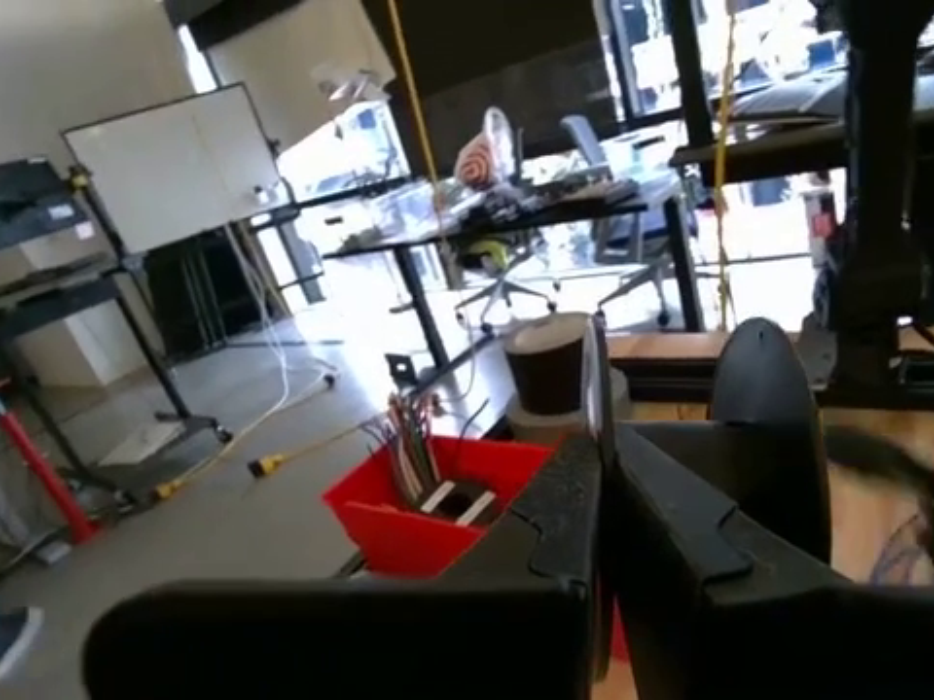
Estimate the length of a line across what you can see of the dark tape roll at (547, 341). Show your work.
Physical span: about 11.1 cm
Opposite edges: (545, 317), (545, 415)
Apparent span = 415 - 317 = 98 px
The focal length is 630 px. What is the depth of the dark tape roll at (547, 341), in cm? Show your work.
Distance = focal length * physical span / apparent span = 630 * 11.1 / 98 = 71.4 cm
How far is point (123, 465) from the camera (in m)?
2.771
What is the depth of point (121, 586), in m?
2.152
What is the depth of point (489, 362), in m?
3.189
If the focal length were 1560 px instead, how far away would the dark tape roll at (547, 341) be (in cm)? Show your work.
Distance = focal length * physical span / apparent span = 1560 * 11.1 / 98 = 176.7 cm
